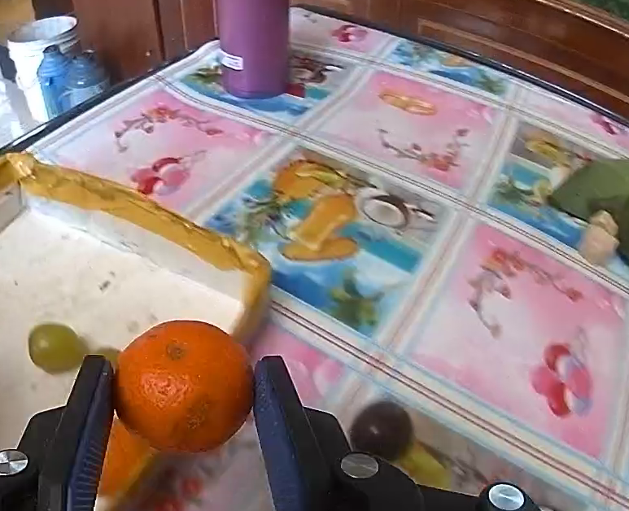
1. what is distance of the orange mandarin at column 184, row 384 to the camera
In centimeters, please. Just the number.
10.6
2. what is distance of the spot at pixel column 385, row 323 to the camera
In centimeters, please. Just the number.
26.0
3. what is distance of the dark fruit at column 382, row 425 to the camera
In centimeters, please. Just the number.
19.9
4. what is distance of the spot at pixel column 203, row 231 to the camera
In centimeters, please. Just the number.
24.2
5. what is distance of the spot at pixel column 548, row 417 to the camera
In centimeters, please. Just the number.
22.8
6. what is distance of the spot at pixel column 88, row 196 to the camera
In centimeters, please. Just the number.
25.7
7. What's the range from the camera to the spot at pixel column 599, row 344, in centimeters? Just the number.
26.2
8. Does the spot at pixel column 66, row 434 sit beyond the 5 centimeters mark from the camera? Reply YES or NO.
YES
